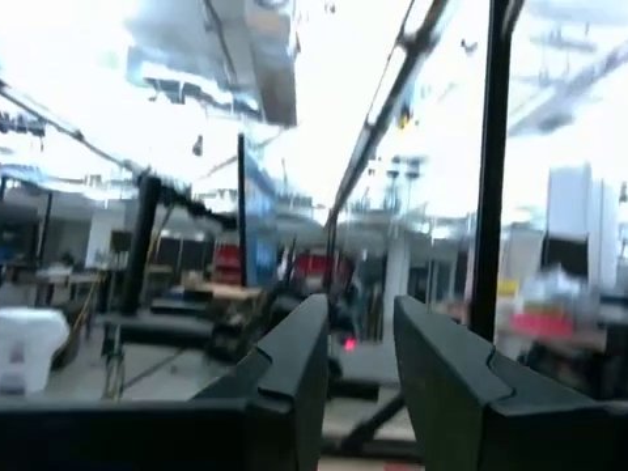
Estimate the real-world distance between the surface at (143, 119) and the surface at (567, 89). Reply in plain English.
approx 10.7ft
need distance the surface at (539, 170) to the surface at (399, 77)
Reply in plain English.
3.9ft
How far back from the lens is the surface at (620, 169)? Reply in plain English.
8.5ft or so.
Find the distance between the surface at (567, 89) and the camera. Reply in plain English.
It's about 8.5ft away.
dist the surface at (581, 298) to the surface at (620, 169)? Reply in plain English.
Close to 3.3ft.
